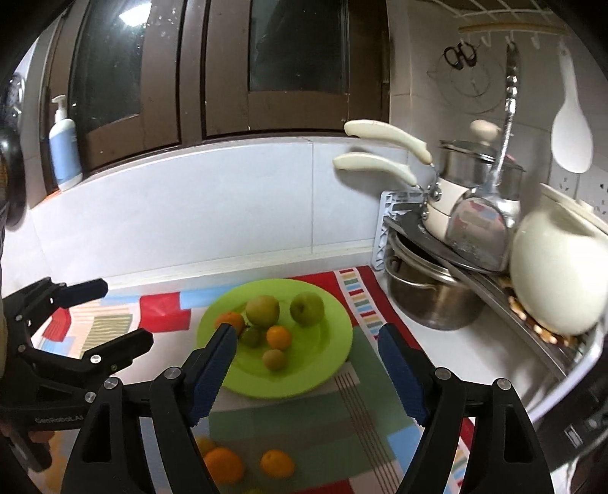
**Question:** Say the depth of the surface at (453, 89).
**Answer:** ~26.8 centimeters.

**Question:** Measure the surface at (183, 255) to the surface at (453, 89), straight line.
**Answer:** ~56.3 centimeters.

**Question:** Say the depth of the surface at (432, 436).
**Answer:** ~4.3 centimeters.

**Question:** please estimate depth for the surface at (231, 189)
**Answer:** ~33.4 centimeters.

**Question:** How far does the surface at (279, 419) lie from the point of view of this shot?
**Answer:** ~21.6 centimeters.

**Question:** Tell me the distance from the camera to the surface at (341, 355).
**Answer:** ~27.5 centimeters.

**Question:** Quick one: depth of the surface at (407, 380)?
**Answer:** ~7.5 centimeters.

